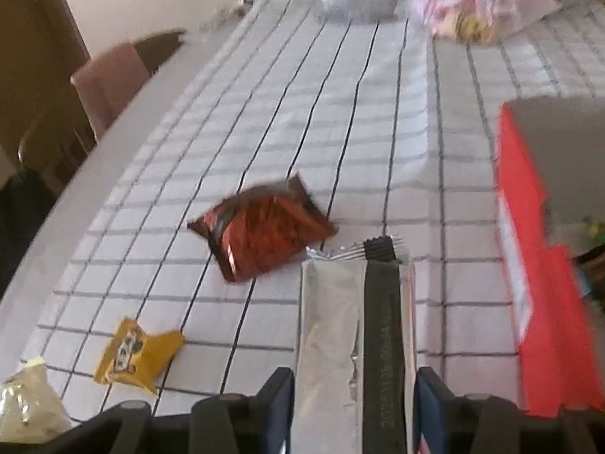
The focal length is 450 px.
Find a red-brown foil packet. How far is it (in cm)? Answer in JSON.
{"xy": [255, 229], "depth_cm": 31.0}
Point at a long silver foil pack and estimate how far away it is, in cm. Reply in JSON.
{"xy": [350, 448], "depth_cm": 11.0}
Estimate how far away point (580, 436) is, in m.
0.072
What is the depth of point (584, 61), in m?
0.493
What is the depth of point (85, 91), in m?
0.707
